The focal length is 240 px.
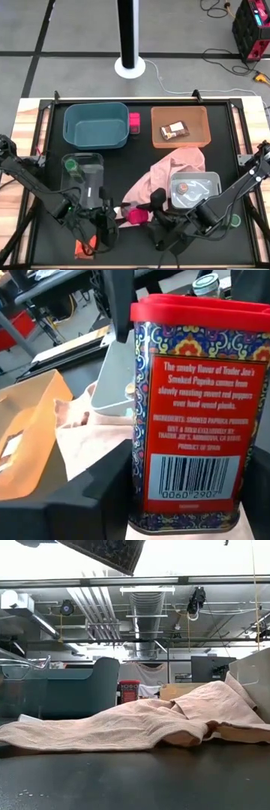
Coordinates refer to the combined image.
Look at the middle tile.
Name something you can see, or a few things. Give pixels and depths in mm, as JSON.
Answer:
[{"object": "paprika tin", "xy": [202, 412], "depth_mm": 69}]

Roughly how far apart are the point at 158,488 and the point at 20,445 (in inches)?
14.49

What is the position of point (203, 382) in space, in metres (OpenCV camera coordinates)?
(0.019, -0.006, 0.066)

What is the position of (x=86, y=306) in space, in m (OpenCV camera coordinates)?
(-0.777, -1.610, 4.082)

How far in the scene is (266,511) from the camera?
6.5 centimetres

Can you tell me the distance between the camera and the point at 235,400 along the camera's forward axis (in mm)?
68

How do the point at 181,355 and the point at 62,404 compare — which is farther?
the point at 62,404

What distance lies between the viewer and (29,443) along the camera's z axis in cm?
41.2

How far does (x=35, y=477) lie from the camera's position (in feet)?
1.338

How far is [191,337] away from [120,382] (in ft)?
1.227

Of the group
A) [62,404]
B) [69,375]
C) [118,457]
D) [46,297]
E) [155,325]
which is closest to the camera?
[155,325]

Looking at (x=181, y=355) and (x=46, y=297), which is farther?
(x=46, y=297)

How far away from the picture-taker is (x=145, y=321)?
6.5 centimetres

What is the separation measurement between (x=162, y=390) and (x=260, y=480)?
41mm

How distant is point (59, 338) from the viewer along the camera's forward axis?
3558 mm

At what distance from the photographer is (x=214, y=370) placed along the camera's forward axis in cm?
6.5

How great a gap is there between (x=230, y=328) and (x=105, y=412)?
0.901ft

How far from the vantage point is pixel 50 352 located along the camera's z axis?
2.712 feet
